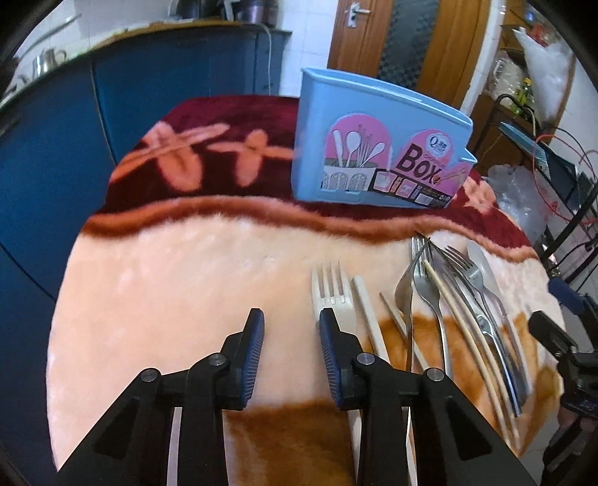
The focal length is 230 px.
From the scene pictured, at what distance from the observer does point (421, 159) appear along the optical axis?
0.162 m

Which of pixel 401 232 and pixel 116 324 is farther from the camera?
pixel 401 232

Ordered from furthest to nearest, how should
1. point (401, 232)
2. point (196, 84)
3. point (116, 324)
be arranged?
point (196, 84)
point (401, 232)
point (116, 324)

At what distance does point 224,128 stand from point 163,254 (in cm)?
20.4

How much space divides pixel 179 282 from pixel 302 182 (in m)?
0.124

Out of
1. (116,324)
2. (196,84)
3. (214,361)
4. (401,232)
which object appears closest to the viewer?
(214,361)

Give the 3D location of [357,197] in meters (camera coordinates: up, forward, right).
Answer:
(0.052, 0.195, 0.057)

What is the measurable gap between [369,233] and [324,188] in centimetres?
5.3

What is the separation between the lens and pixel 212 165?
210mm

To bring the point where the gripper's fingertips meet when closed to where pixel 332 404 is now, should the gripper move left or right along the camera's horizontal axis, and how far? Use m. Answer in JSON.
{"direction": "right", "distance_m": 0.021}

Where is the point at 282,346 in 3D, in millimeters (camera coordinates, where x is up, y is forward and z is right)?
(-50, 120, -6)

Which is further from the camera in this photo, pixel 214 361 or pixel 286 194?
pixel 286 194

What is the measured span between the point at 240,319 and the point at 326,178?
4.95 inches

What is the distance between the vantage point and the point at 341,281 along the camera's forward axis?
147mm

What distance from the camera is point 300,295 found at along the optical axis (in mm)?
139

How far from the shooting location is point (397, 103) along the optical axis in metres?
0.122

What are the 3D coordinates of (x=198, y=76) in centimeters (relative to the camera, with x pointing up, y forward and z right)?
(63.2, 58.0, -33.7)

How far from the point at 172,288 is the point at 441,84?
5.173ft

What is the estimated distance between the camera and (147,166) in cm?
20.1

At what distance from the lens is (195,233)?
0.155m

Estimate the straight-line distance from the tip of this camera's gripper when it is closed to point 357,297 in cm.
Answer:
4.4

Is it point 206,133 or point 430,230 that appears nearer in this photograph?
point 430,230

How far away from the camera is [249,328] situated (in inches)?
3.84

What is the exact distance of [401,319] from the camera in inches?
5.25

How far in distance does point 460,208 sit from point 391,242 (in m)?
0.152

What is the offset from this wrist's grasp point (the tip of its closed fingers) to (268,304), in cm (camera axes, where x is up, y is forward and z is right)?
(0.6, 0.3, -1.5)

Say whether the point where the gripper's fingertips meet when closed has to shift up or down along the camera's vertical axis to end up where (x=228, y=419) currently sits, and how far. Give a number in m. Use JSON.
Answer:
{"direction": "down", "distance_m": 0.049}
